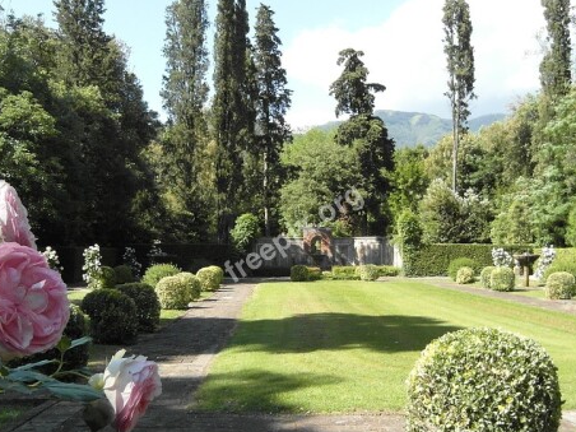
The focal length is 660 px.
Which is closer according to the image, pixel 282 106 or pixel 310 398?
pixel 310 398

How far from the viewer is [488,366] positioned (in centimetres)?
479

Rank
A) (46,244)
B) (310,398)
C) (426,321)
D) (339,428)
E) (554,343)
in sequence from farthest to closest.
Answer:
1. (46,244)
2. (426,321)
3. (554,343)
4. (310,398)
5. (339,428)

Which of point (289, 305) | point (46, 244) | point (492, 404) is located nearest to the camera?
point (492, 404)

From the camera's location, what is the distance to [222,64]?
3625 centimetres

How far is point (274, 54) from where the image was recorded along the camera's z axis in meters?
44.8

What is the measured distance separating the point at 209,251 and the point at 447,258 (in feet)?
40.5

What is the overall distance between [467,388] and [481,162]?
47388 millimetres

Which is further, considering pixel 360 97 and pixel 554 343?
pixel 360 97

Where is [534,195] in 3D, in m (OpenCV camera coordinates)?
(14.11, -1.17, 37.31)

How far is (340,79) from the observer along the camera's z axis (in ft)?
147

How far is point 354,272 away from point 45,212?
14959 mm

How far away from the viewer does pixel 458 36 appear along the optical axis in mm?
45454

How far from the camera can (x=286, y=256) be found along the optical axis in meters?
38.6

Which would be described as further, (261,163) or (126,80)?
(261,163)

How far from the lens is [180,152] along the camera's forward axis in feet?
134

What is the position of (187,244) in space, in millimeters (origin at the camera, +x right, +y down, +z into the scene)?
(-5059, 1467, 34080)

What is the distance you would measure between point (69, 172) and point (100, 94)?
7634mm

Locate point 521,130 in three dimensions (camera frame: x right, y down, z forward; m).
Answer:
(16.47, -5.98, 46.40)

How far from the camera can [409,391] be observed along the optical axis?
16.8ft

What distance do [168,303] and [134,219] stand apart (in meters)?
15.2

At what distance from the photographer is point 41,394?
1058 mm

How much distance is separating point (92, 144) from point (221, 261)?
8656 millimetres
